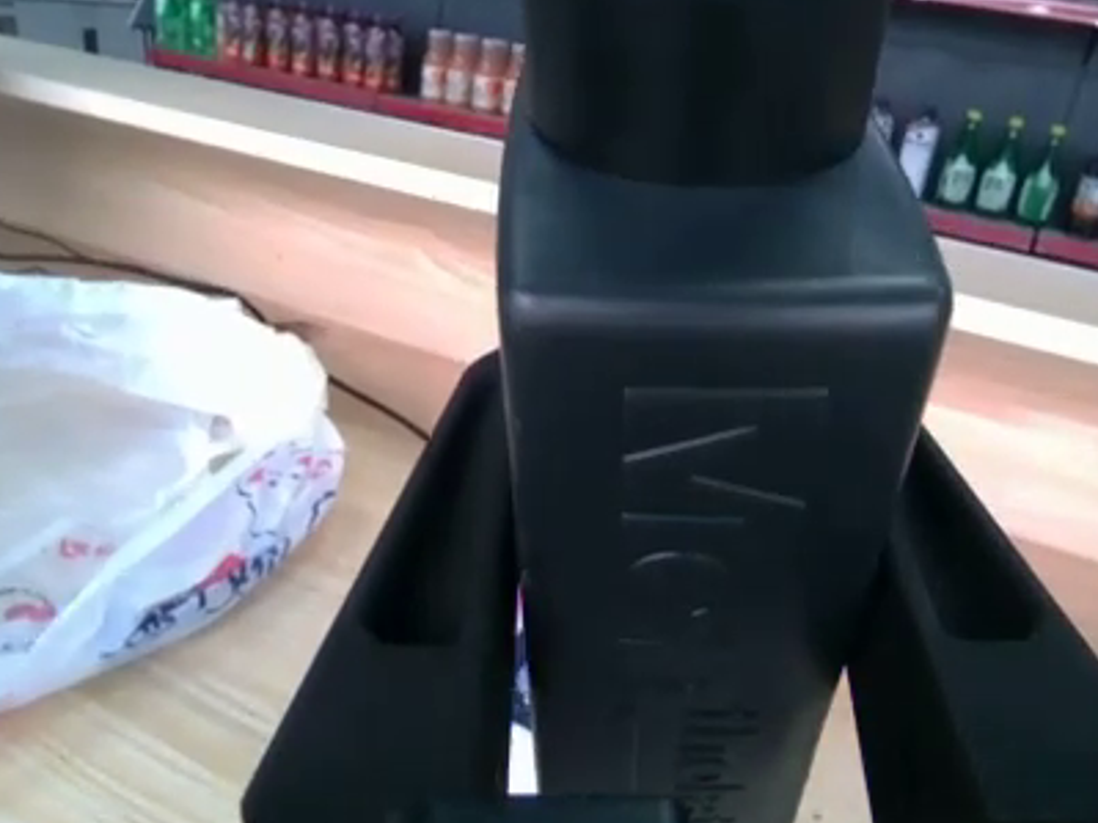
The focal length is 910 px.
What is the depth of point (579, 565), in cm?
8.4
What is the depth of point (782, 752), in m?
0.106
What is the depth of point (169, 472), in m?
0.485
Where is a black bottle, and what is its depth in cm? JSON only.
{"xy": [727, 284], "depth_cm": 6.7}
